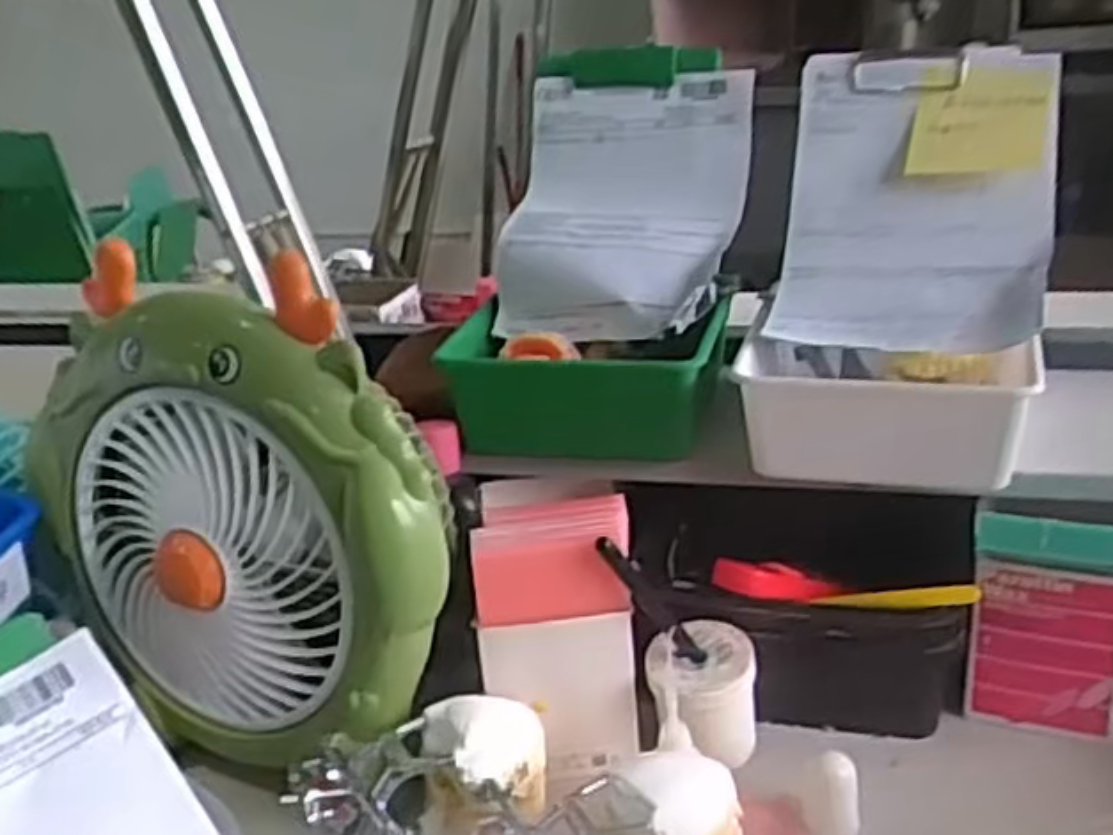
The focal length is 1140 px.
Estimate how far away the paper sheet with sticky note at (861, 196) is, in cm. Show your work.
Edges: (909, 57), (909, 351)
True size ≈ 15.9 cm
Apparent size = 351 − 57 = 294 px
Depth = focal length × true size / apparent size = 1140 × 15.9 / 294 = 61.7 cm
